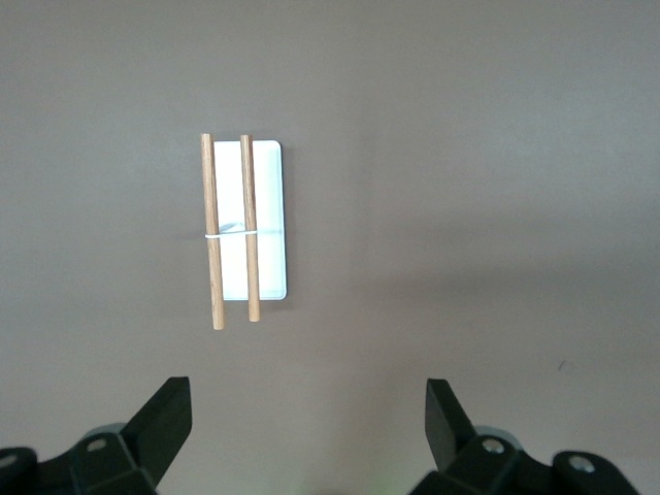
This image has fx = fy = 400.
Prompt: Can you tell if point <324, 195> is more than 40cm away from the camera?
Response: Yes

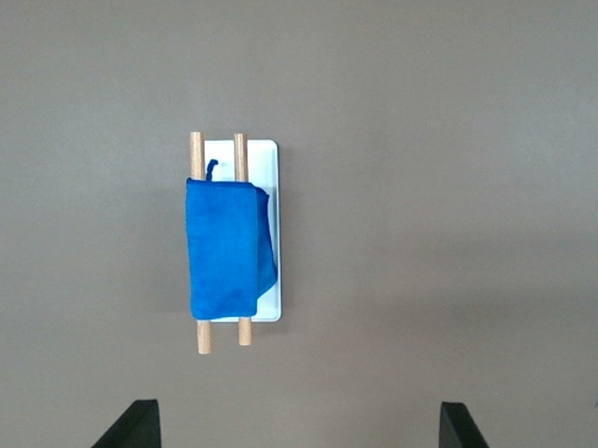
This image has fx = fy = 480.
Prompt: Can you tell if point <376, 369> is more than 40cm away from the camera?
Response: Yes

